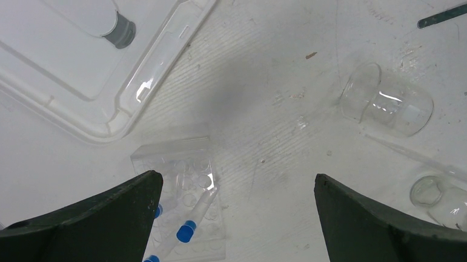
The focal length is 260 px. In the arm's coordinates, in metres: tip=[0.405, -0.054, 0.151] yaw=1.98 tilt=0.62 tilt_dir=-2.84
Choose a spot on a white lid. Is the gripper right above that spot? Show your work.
White lid: pixel (83, 81)
Where the gripper would land: (232, 129)
Error right in the picture: about -0.146 m
Error up in the picture: about 0.050 m
Picture right, in the arm's axes = (cos(yaw), sin(yaw)) = (cos(1.98), sin(1.98)) = (-0.398, 0.917)
Picture up, in the arm's axes = (-sin(yaw), cos(yaw)) = (-0.917, -0.398)
Move = error right * picture right + error up * picture up = -0.146 * (-0.398, 0.917) + 0.050 * (-0.917, -0.398) = (0.012, -0.154) m
New position = tip + move = (0.405, -0.054) + (0.012, -0.154) = (0.417, -0.208) m
Length of the move = sqrt(0.012^2 + (-0.154)^2) = 0.154 m
Lined up (within 0.02 m)? 0.154 >= 0.02, so no
